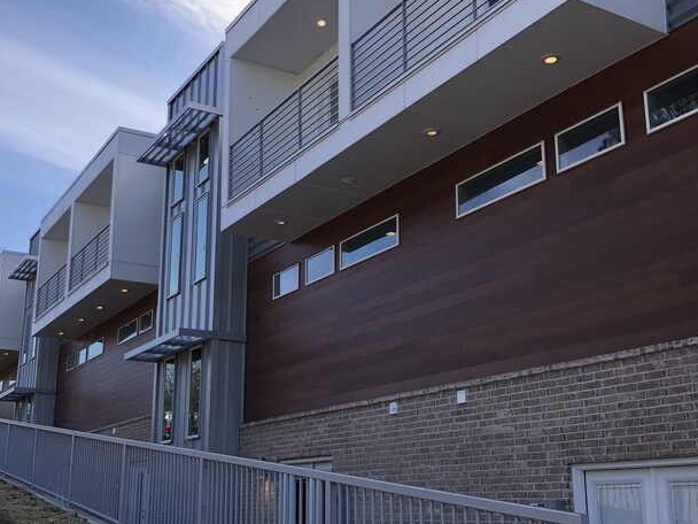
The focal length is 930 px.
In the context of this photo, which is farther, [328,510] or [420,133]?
[420,133]

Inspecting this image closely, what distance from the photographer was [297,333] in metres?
15.0

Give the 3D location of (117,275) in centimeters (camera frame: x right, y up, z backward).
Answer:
(-510, -29, -2038)

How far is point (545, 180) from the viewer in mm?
10540

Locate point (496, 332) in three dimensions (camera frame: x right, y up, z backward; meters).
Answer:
(1.70, -0.82, -10.85)

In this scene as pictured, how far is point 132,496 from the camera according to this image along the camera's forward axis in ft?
37.1

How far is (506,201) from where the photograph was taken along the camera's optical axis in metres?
11.1

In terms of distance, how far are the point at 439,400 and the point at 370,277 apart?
2560mm

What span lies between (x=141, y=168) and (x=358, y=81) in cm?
1041

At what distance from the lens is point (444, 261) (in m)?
11.9

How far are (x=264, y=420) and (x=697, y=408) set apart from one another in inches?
335

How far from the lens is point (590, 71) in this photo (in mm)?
10098

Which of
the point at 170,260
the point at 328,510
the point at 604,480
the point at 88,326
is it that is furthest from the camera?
the point at 88,326

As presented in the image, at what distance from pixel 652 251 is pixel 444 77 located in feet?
9.61

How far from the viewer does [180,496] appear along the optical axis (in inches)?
401

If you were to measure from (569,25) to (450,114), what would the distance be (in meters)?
2.11

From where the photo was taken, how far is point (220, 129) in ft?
54.5

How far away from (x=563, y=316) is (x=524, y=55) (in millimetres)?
2755

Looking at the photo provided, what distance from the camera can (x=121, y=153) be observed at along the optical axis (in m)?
21.7

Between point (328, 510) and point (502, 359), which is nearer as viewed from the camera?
point (328, 510)

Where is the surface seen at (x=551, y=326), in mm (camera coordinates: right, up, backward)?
(2176, -702, -10124)

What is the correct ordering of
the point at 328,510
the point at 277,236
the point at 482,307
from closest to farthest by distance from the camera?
the point at 328,510, the point at 482,307, the point at 277,236

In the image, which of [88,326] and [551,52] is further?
[88,326]
